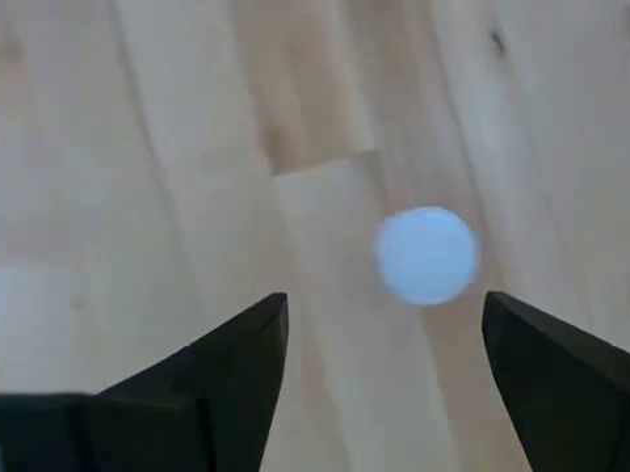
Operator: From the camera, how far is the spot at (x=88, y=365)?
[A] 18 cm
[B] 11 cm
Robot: [A] 18 cm
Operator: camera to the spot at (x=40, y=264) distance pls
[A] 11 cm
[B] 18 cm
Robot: [B] 18 cm
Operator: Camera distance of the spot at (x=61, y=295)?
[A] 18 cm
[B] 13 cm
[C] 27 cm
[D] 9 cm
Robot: [A] 18 cm
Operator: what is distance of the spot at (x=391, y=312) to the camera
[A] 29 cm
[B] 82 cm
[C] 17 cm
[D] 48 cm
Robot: [C] 17 cm
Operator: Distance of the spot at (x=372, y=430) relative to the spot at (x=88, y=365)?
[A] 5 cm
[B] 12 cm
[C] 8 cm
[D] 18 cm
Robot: [B] 12 cm
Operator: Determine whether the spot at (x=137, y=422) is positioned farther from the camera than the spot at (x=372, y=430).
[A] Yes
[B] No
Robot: [B] No
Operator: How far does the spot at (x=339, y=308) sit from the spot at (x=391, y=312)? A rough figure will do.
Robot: 2 cm
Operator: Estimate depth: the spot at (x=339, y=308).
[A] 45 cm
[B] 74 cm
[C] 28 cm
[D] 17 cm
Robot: [D] 17 cm
